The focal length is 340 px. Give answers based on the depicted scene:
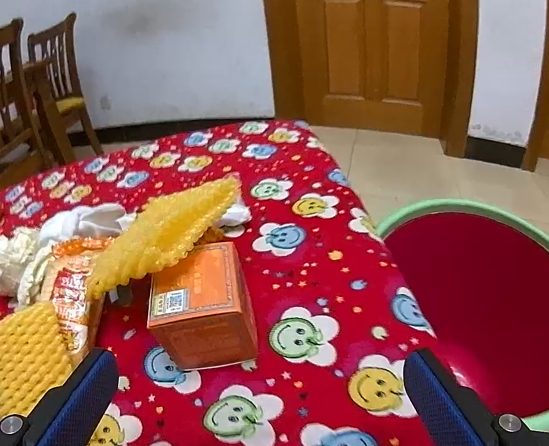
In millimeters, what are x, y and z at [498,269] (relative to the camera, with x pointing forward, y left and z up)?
(312, -247, -46)

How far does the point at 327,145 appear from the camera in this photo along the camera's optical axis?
1.674 m

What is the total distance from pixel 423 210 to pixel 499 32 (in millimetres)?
1447

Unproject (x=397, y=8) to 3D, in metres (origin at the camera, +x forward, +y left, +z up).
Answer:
(1.363, -0.608, 1.075)

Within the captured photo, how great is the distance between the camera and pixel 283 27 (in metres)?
1.480

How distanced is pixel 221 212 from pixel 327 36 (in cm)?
171.4

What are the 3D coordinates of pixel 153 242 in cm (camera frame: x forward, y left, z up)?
(15.0, 5.6, -0.8)

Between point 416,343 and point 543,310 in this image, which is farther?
point 543,310

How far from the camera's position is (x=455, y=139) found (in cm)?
148.6

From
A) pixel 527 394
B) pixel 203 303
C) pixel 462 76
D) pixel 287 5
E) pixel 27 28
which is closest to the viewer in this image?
pixel 203 303

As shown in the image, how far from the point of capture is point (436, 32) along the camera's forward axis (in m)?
1.369

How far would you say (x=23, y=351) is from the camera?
138 millimetres

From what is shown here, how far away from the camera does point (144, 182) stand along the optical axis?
349mm

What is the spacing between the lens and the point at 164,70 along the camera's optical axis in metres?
1.682

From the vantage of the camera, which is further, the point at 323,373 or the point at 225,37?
the point at 225,37

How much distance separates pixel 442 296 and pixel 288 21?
1585 millimetres

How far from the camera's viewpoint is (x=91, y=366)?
0.084m

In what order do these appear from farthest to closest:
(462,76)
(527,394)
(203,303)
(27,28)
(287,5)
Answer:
(27,28) → (287,5) → (462,76) → (527,394) → (203,303)

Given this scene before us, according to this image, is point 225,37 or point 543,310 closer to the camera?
point 543,310

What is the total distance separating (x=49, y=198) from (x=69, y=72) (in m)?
1.474

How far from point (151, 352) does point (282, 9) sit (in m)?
1.682

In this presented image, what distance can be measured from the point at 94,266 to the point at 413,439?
0.196 meters

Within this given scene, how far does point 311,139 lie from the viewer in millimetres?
395
